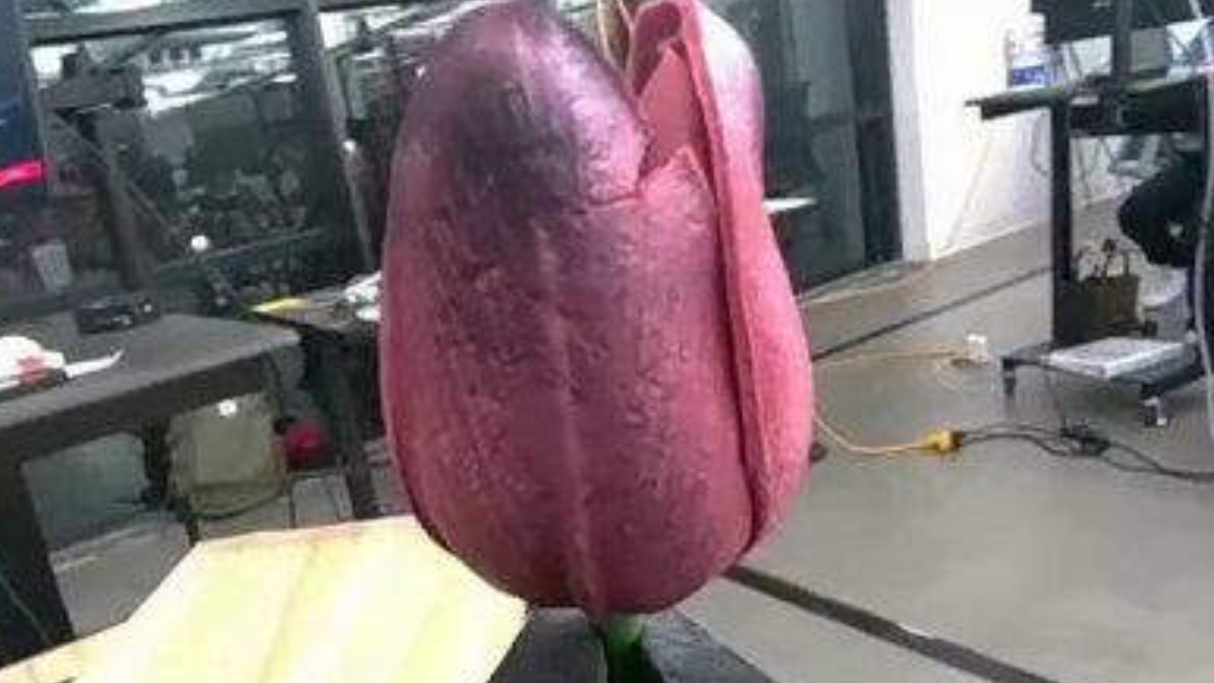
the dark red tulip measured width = 3.7 cm.
